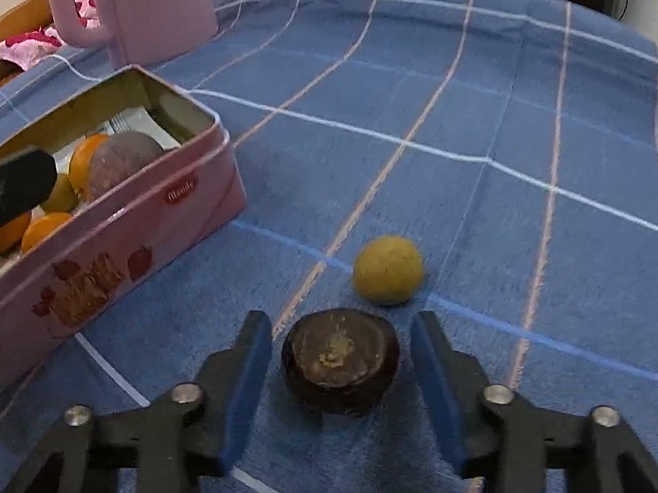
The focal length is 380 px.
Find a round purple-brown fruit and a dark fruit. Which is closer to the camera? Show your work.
Round purple-brown fruit: pixel (123, 155), depth ≈ 15.0 cm
Dark fruit: pixel (342, 353), depth ≈ 10.8 cm
Comparison: 10.8 < 15.0
Answer: dark fruit
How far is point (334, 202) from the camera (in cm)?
18.4
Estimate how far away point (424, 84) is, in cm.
26.2
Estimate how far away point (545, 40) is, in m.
0.253
